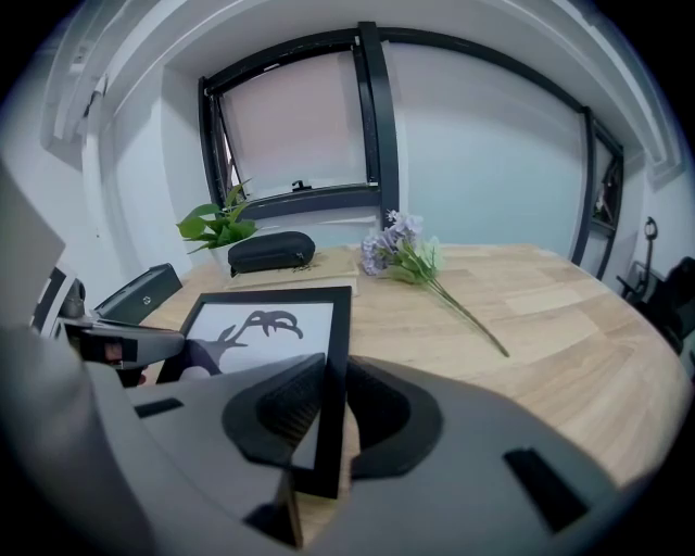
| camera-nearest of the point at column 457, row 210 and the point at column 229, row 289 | The point at column 229, row 289. |
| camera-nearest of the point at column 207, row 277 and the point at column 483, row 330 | The point at column 483, row 330. |
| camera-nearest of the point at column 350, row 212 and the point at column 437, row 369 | The point at column 437, row 369. |
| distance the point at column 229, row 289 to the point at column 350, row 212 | 68cm. |
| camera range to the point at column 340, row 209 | 78cm. |
